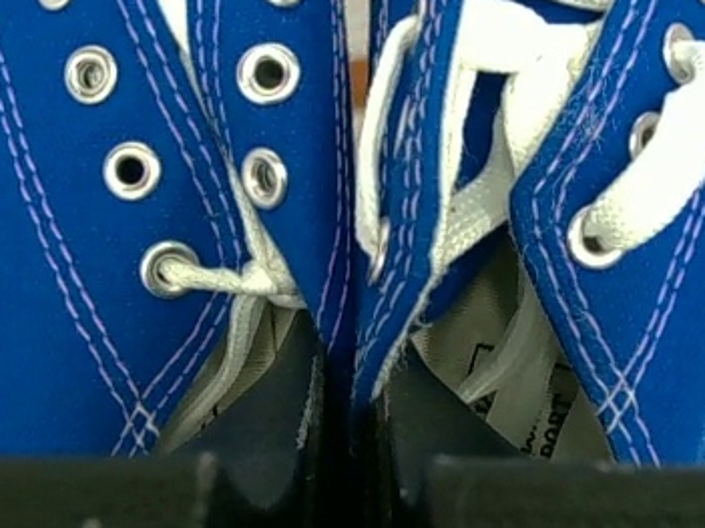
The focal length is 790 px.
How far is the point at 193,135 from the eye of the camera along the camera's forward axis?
0.385 ft

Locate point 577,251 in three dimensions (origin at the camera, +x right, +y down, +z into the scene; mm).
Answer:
(30, -2, 106)

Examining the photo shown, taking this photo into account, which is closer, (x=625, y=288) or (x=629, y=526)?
(x=629, y=526)

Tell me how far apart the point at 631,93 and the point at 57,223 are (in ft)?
0.281

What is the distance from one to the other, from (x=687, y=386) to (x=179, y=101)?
0.085m

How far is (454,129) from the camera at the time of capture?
10.2 centimetres

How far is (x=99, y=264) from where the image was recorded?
11.9 centimetres

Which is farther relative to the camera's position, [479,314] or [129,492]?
[479,314]

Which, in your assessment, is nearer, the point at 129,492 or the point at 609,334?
the point at 129,492

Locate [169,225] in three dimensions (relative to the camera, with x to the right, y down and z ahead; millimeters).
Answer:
(-27, -6, 119)

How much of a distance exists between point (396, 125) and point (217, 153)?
2.9 cm

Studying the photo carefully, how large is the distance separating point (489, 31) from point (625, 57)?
19 mm

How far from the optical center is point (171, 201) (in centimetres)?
11.9

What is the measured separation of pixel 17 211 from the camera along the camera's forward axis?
0.119 m

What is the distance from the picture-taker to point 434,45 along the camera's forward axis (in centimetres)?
10.1

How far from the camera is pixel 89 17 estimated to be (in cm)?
11.8

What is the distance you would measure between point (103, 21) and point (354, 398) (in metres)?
0.067

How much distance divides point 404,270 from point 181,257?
3.6 cm

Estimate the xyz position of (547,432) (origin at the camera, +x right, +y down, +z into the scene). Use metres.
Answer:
(0.031, 0.027, 0.125)

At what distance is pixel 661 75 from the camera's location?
108 millimetres

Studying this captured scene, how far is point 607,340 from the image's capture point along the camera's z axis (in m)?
0.109
